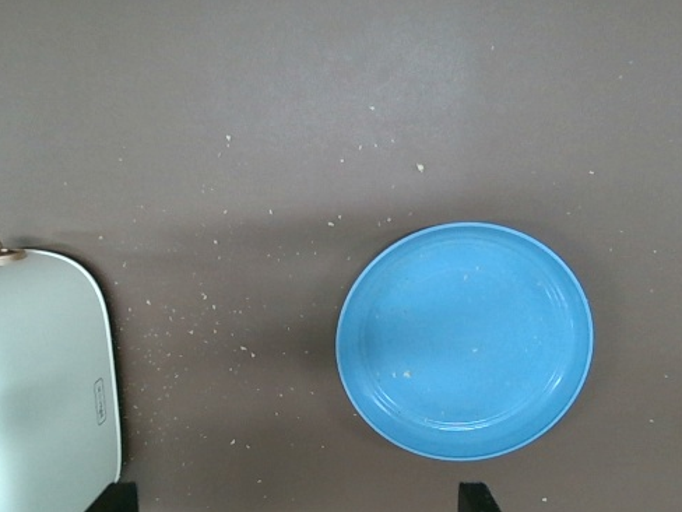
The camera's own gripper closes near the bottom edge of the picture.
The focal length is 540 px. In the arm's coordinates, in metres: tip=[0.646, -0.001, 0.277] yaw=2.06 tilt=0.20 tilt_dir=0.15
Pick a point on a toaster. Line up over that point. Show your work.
Toaster: pixel (3, 395)
Where the gripper would land: (344, 269)
Error right in the image ≈ -0.196 m
Error up in the image ≈ -0.040 m
Image right, in the arm's axes = (cos(yaw), sin(yaw)) = (cos(2.06), sin(2.06)) = (-0.470, 0.883)
Image up, in the arm's axes = (-sin(yaw), cos(yaw)) = (-0.883, -0.470)
Move = error right × image right + error up × image up = -0.196 × (-0.470, 0.883) + (-0.040) × (-0.883, -0.470) = (0.127, -0.154) m
New position = tip + move = (0.646, -0.001) + (0.127, -0.154) = (0.773, -0.155) m
Length of the move = √(0.127² + (-0.154)²) = 0.200 m
Lined up already (within 0.02 m)? 0.200 ≥ 0.02, so no
